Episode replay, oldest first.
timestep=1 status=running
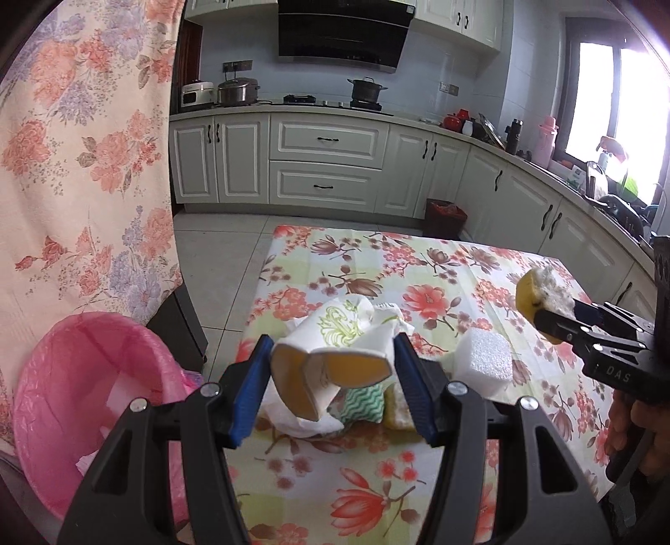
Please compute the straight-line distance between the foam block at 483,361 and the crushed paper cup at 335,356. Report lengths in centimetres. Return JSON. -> {"answer_cm": 22}
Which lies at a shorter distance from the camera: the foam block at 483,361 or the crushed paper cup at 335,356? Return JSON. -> {"answer": "crushed paper cup"}
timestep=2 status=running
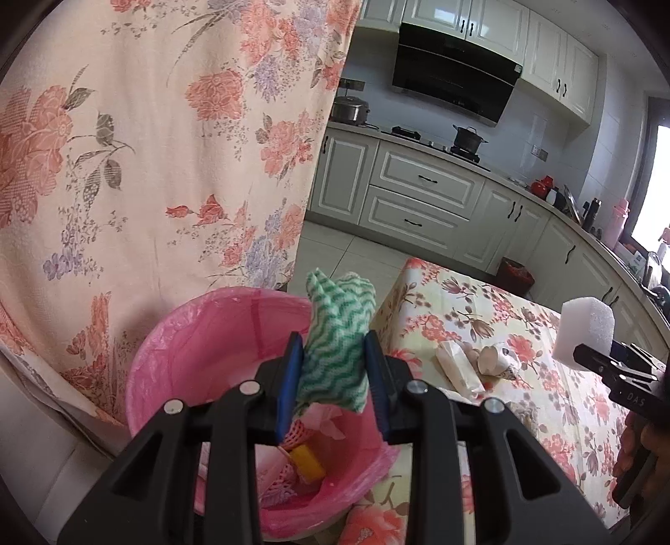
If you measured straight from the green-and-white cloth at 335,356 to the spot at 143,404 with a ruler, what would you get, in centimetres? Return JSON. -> {"answer_cm": 19}
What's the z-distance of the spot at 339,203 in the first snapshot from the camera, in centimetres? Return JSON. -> {"answer_cm": 174}
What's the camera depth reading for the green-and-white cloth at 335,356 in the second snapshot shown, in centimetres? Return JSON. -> {"answer_cm": 11}
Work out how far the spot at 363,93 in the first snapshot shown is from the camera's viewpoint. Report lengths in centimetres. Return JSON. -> {"answer_cm": 144}
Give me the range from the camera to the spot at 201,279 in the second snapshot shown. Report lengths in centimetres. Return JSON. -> {"answer_cm": 35}
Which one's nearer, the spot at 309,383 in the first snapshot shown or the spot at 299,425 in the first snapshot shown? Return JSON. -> {"answer": "spot at 309,383 in the first snapshot shown"}
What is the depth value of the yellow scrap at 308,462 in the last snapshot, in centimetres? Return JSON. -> {"answer_cm": 26}
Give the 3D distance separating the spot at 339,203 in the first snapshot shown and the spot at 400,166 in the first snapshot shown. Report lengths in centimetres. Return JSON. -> {"answer_cm": 49}
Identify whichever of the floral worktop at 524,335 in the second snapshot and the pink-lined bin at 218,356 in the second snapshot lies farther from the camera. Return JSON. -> {"answer": "floral worktop"}
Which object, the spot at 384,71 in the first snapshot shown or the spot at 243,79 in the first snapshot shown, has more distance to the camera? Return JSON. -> {"answer": "spot at 384,71 in the first snapshot shown"}
